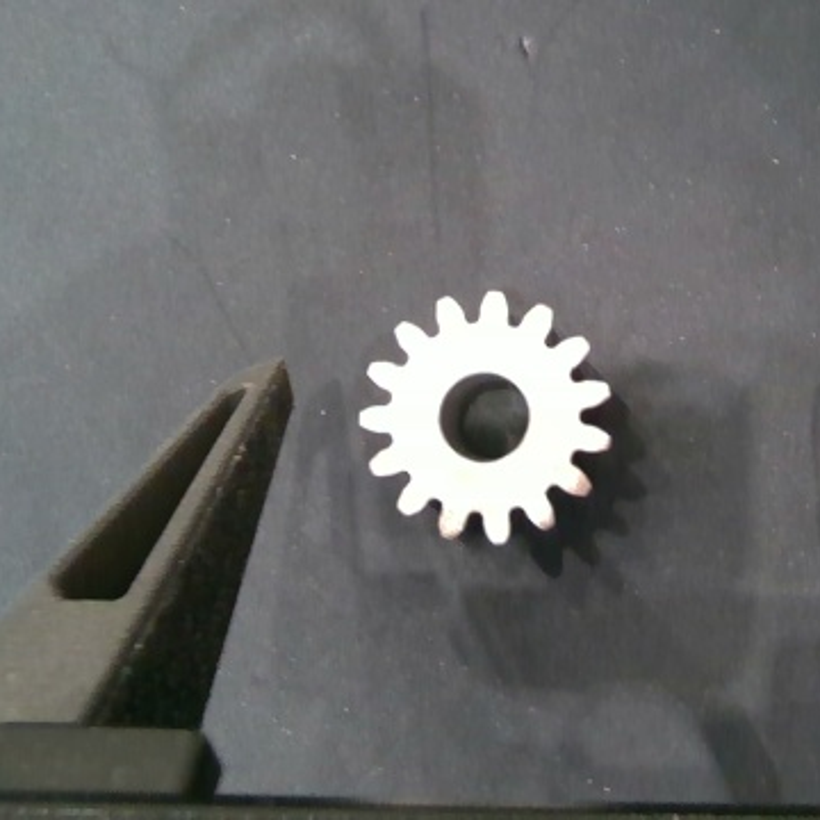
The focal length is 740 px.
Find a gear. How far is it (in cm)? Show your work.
Location: (484, 351)
Endpoints: (485, 299), (485, 527)
Span in pixels = 527 - 299 = 228 px
Physical span: about 3.8 cm
Depth = focal length * physical span / span in pixels = 740 * 3.8 / 228 = 12.3 cm
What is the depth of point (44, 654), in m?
0.070
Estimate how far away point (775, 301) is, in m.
0.145
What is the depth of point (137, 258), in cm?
15.2
